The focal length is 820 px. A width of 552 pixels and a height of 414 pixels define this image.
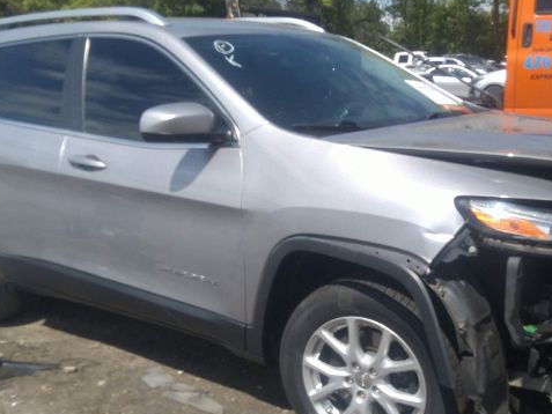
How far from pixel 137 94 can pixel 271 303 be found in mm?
1296

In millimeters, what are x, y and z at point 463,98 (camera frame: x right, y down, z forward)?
(1178, -680, 5136)

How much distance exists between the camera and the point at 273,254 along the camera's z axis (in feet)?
11.1

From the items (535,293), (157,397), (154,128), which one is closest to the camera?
(535,293)

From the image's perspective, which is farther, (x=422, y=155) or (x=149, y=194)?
(x=149, y=194)

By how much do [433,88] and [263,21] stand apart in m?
1.05

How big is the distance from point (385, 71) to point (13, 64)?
2.12m

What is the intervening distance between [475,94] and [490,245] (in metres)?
3.78

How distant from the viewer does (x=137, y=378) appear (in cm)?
434

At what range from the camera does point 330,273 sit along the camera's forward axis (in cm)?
340

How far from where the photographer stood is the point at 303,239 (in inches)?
128

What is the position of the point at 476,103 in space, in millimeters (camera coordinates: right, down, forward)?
(1341, -694, 5470)

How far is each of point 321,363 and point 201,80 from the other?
1.37 meters

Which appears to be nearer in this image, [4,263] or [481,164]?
[481,164]

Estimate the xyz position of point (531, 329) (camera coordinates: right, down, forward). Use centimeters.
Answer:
(93, 44, 290)

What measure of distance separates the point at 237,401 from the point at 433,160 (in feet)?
5.42

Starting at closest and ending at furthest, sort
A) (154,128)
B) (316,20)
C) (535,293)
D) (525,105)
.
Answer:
(535,293) < (154,128) < (525,105) < (316,20)

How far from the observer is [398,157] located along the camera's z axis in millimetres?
3117

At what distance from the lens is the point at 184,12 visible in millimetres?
35705

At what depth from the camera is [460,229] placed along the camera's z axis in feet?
9.34

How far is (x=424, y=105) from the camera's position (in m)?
4.34

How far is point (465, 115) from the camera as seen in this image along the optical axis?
4.22 meters

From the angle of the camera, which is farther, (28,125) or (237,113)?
(28,125)
